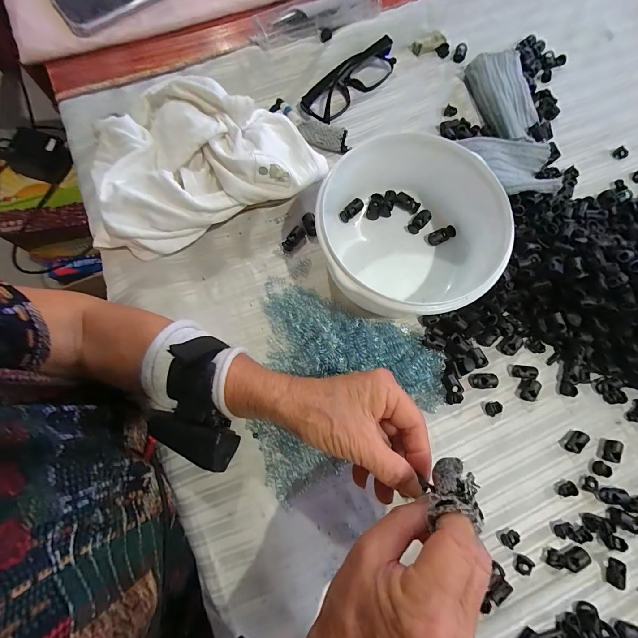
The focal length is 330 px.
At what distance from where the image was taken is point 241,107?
32.2 centimetres

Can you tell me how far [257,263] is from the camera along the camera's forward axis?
33.7 centimetres

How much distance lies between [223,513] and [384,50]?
0.53m

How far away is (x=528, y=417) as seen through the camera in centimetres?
30.8

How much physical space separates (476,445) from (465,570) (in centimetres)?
15.4

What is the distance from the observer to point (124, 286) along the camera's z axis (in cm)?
31.8

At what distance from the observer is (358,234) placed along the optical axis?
0.35 m

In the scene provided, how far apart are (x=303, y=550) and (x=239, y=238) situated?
29.5 centimetres

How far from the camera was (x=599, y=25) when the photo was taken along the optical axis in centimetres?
43.4

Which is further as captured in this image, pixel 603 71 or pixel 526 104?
pixel 603 71

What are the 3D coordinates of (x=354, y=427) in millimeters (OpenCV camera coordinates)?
(24, 73, 220)

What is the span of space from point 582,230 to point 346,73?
310 mm

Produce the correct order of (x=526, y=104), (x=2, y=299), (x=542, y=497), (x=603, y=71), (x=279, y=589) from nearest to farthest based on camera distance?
(x=2, y=299), (x=279, y=589), (x=542, y=497), (x=526, y=104), (x=603, y=71)

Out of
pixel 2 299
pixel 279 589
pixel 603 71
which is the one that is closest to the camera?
pixel 2 299

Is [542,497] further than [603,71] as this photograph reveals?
No

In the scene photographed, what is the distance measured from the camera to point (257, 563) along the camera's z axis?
0.27 metres

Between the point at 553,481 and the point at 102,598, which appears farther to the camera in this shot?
the point at 553,481

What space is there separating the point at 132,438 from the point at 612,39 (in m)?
0.75

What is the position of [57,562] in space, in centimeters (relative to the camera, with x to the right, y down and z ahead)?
(-16.9, 15.8, 21.1)

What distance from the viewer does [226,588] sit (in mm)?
265

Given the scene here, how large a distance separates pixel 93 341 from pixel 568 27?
0.67 metres

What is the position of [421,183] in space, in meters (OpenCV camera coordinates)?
(0.104, -0.138, 0.333)

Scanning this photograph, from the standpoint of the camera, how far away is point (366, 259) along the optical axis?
0.34 m
